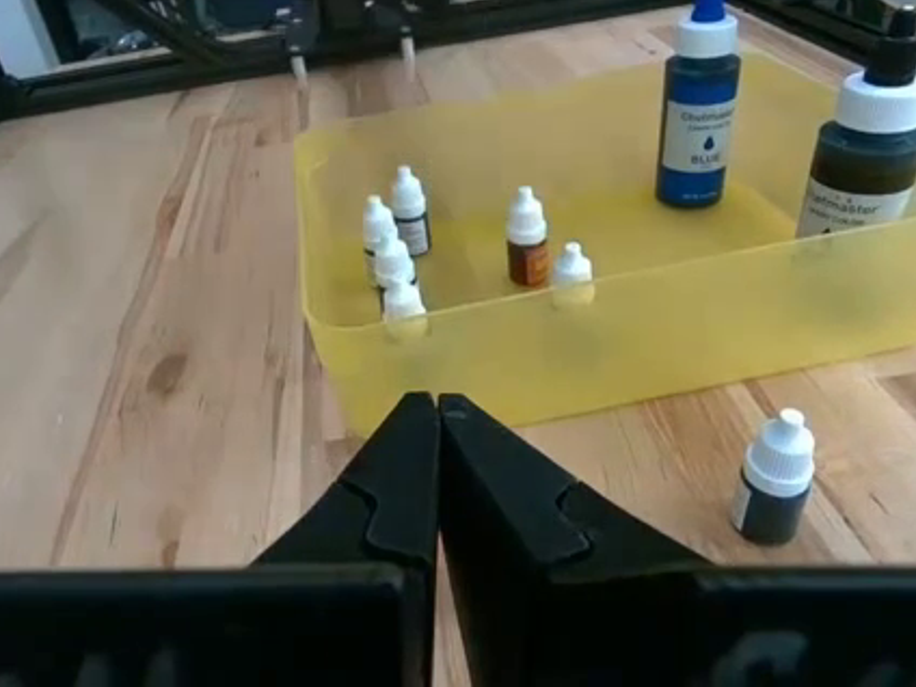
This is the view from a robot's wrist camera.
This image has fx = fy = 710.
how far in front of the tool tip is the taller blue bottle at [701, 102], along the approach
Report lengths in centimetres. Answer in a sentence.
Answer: Along the gripper's pointing direction, the taller blue bottle at [701, 102] lies ahead of the fingertips by 26.6 centimetres.
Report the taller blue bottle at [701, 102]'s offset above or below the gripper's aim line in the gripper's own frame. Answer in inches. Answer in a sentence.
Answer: For the arm to point straight at the taller blue bottle at [701, 102], its up/down shift in gripper coordinates is 1.0 inches up.
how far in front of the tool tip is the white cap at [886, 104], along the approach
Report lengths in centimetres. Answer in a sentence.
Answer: Along the gripper's pointing direction, the white cap at [886, 104] lies ahead of the fingertips by 15.7 centimetres.
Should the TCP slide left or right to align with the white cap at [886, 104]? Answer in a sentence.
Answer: From the hand's current position, the white cap at [886, 104] is to the right.
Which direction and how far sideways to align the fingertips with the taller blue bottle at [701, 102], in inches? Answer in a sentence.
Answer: The off-center distance of the taller blue bottle at [701, 102] from the gripper centerline is 6.1 inches to the right.
